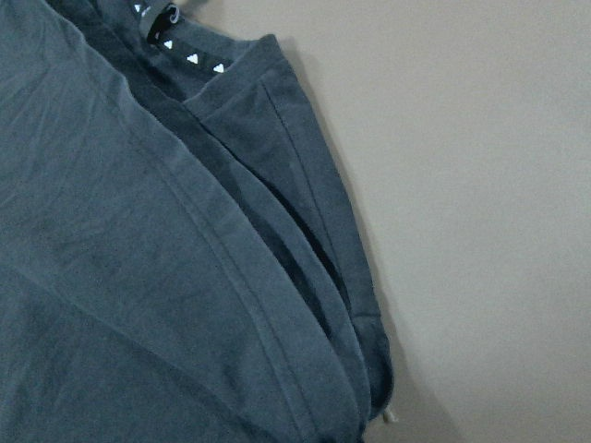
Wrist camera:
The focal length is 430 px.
(1) What is the depth value of the spot at pixel (x=283, y=336), in millimetres? Roughly is fine. Just the number.
Solution: 166
(2) Straight-line distance, the spot at pixel (x=188, y=147) to the spot at pixel (x=88, y=322), in millimetres? Roughly is fine. Just the number.
Solution: 99
(3) How far into the scene is the spot at pixel (x=172, y=238), counting from the camera, in millimetres? Roughly is fine. Just the number.
Solution: 200
(4) camera to the spot at pixel (x=421, y=422) distance pls
Measure in millimetres. Roughly is fine. Just the number.
Solution: 150
